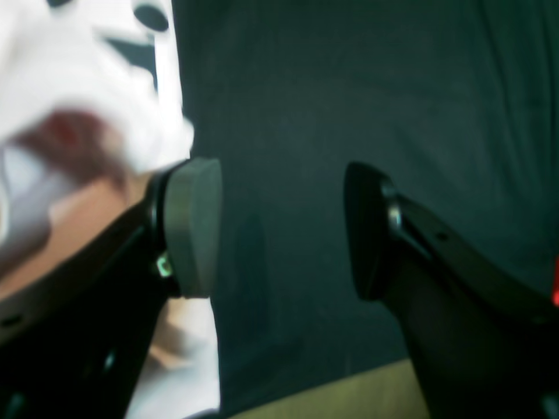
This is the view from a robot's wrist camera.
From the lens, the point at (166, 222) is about 84 mm away.
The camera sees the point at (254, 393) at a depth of 211 mm.
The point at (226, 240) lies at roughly 191 mm from the camera.
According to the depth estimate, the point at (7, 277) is 145 mm from the camera.
